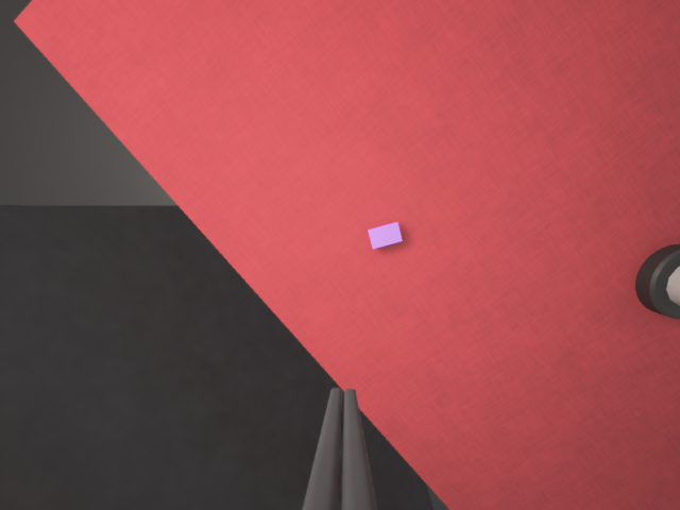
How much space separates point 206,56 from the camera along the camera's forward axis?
319mm

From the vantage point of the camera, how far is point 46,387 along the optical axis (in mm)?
407

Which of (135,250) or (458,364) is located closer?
(458,364)

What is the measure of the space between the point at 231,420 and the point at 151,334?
0.258 m

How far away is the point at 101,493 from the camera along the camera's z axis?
0.381 meters

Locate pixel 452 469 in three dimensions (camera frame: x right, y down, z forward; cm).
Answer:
(16.1, 30.7, 40.6)

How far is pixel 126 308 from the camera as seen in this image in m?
0.601

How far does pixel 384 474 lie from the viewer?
1024 mm

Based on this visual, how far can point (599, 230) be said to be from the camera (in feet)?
1.128

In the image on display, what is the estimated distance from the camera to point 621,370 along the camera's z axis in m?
0.375

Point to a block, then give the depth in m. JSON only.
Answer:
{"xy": [385, 235], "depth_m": 0.337}

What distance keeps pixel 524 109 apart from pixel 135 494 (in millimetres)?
726

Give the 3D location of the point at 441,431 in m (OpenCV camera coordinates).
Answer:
(0.142, 0.248, 0.396)

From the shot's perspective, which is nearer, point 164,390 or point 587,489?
point 587,489

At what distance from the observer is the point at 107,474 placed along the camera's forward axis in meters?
0.399

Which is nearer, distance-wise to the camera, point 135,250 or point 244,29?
point 244,29

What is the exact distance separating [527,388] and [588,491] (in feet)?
0.635

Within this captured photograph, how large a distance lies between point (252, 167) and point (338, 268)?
6.33 inches
